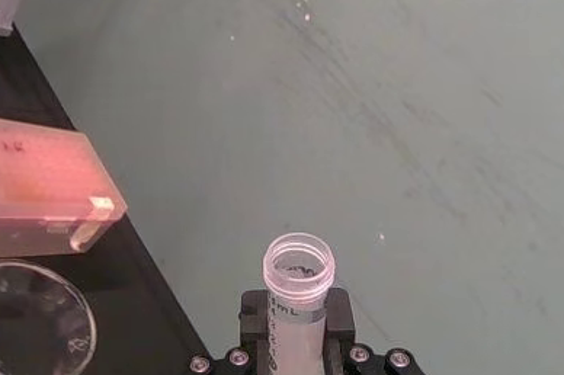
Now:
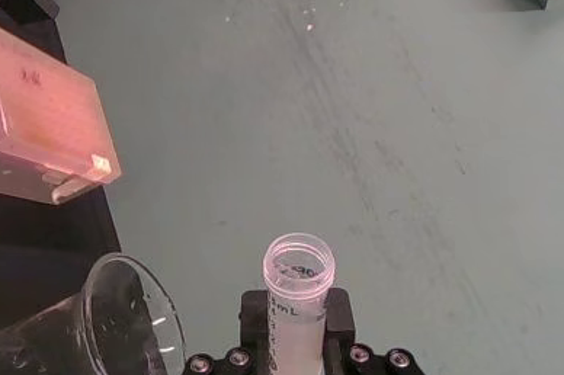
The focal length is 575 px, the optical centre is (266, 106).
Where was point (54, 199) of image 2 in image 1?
[76, 248]
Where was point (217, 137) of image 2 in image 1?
[257, 149]
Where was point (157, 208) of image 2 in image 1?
[225, 233]
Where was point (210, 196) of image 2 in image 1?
[268, 206]
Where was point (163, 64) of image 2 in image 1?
[189, 99]
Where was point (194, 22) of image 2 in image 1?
[203, 51]
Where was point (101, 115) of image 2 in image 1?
[95, 161]
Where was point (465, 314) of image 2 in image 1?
[545, 241]
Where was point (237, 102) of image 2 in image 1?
[264, 110]
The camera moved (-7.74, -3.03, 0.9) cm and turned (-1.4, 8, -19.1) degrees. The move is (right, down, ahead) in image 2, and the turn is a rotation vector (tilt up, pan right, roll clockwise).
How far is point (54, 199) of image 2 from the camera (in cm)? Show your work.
In image 1: (76, 248)
Lens distortion: small
Corrected for the turn = (76, 248) rotated by (1.4, -8, 19.1) degrees = (-52, 154)
Parallax in x = -52 - 54 = -106 px
Pixels from centre = -52 - 266 = -318 px
Depth = (focal length * move right - pixels from centre * move ahead) / parallax = (575 * (-7.74) - (-318) * 0.9) / (-106) = (-4450.5 - (-286.2)) / (-106) = -4164.3 / (-106) = 39.3 cm
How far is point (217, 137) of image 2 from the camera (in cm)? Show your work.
In image 1: (257, 149)
Lens distortion: small
Corrected for the turn = (257, 149) rotated by (1.4, -8, 19.1) degrees = (166, 117)
Parallax in x = 166 - 217 = -51 px
Pixels from centre = 166 - 266 = -100 px
Depth = (focal length * move right - pixels from centre * move ahead) / parallax = (575 * (-7.74) - (-100) * 0.9) / (-51) = (-4450.5 - (-90)) / (-51) = -4360.5 / (-51) = 85.5 cm
